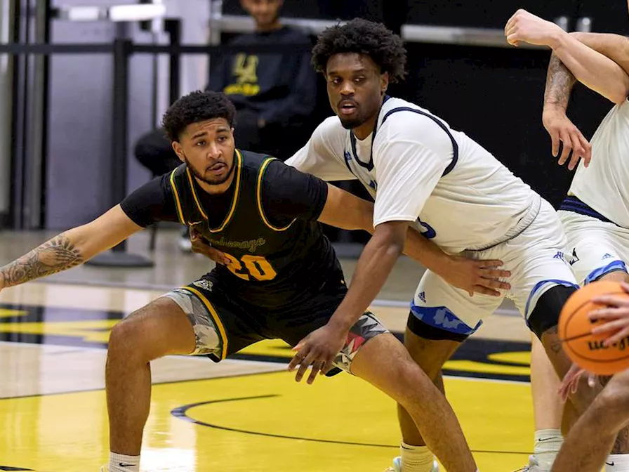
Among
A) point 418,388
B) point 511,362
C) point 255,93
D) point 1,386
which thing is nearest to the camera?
point 418,388

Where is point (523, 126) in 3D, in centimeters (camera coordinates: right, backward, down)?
(170, -2011, -89)

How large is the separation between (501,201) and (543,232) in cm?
20

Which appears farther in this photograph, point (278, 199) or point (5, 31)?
point (5, 31)

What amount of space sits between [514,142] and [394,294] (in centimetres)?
255

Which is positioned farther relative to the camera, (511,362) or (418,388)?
(511,362)

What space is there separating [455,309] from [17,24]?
56.0 ft

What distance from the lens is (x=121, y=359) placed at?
841 cm

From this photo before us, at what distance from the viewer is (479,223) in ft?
28.4

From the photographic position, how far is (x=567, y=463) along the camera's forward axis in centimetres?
715

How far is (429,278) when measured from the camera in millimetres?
9178

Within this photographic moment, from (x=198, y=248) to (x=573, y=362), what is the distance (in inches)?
84.7

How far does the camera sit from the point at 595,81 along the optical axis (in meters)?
8.94

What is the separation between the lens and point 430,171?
824 centimetres

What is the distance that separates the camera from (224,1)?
23715 millimetres

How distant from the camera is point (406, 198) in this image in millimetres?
8088

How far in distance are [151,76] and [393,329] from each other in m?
12.2

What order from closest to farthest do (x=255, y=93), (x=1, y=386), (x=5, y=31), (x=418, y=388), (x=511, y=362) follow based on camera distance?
(x=418, y=388), (x=1, y=386), (x=511, y=362), (x=255, y=93), (x=5, y=31)

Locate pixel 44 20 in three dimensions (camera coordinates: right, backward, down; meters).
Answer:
(-2.82, -25.87, -2.25)

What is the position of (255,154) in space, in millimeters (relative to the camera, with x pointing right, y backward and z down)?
(-208, -8762, -287)

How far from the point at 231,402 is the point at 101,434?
4.79ft

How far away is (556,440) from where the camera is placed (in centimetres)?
865

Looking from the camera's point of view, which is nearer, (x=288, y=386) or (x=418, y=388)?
(x=418, y=388)
